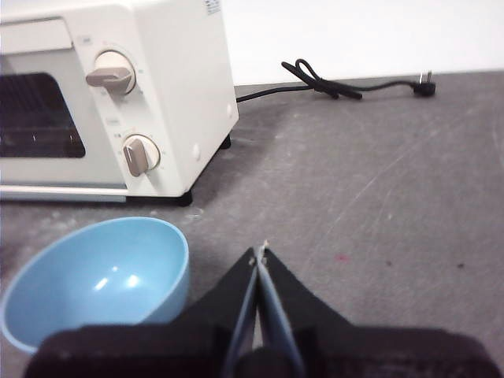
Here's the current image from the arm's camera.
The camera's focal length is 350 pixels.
Prompt: Which way and how far, horizontally and vertically, to line the fingers up with the blue bowl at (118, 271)?
Response: Left 0.116 m / down 0.100 m.

Prompt: Compute the distance along the gripper's forward axis from the finger tips to the blue bowl.
Response: ~0.138 m.

